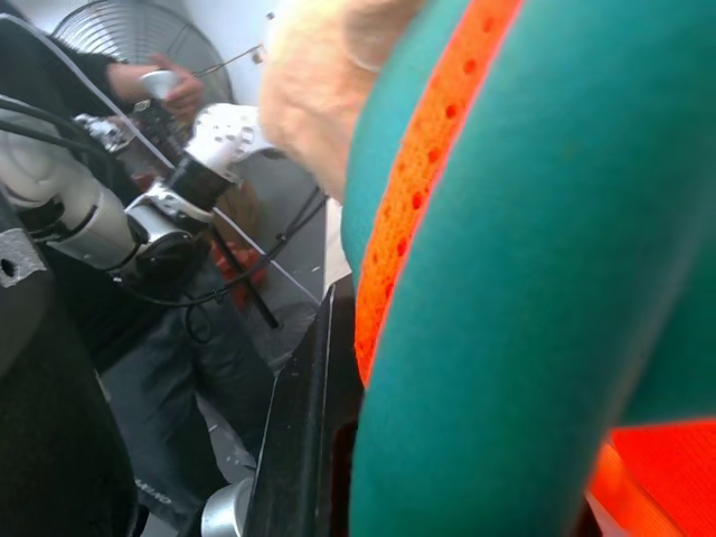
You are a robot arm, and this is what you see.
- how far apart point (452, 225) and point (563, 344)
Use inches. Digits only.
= 0.8
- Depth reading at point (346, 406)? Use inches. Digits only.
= 2.6
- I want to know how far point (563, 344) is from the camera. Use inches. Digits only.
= 2.2
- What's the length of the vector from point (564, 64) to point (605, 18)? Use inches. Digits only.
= 0.3
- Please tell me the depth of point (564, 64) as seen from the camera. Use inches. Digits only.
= 2.1
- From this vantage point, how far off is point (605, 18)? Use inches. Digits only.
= 2.0
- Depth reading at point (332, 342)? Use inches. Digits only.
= 2.9
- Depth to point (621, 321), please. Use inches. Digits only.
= 2.2
